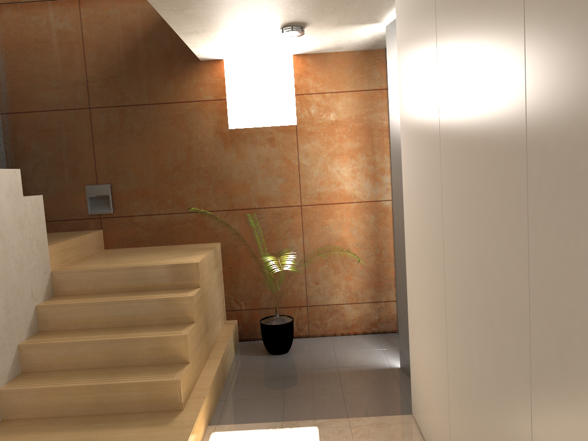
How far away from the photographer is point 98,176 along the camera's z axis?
4.53 m

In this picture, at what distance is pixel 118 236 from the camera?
4.58m

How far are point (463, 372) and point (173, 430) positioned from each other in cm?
156

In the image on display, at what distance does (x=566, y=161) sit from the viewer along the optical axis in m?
1.13

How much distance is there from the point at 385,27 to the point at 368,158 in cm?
116

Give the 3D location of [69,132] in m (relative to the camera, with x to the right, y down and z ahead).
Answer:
(-1.99, -0.77, 4.50)

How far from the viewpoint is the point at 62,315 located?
3374mm

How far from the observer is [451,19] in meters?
1.86

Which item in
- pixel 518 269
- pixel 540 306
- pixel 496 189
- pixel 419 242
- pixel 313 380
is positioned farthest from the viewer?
pixel 313 380

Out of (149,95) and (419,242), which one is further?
(149,95)

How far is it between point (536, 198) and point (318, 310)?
3.49 meters

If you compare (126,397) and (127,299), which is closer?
(126,397)

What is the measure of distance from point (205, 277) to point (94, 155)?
1654mm

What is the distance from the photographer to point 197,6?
3.02 m

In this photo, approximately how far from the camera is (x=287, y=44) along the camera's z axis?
4.05m

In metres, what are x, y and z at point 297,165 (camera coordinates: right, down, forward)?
(0.03, -0.49, 4.51)

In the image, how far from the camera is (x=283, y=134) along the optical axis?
448 centimetres

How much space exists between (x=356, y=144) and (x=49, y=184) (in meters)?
2.76

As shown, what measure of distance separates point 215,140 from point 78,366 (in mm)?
2192

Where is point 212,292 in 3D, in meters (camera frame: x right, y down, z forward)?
(-0.65, 0.57, 4.05)

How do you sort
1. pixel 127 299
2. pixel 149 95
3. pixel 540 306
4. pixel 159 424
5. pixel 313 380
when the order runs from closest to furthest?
pixel 540 306 → pixel 159 424 → pixel 127 299 → pixel 313 380 → pixel 149 95

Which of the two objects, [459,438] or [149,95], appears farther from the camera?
[149,95]

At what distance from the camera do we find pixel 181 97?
446 centimetres
